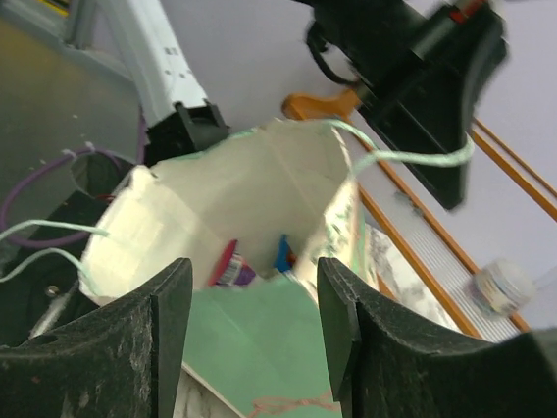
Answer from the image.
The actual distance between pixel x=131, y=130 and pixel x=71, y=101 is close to 9.0 cm.
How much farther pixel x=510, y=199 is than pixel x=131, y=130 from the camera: 17.9 cm.
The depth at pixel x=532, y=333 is 3.5 cm.
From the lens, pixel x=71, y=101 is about 55.1 cm away.
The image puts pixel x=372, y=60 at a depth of 28.1 cm.
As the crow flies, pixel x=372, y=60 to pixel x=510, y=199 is 63.0 cm.
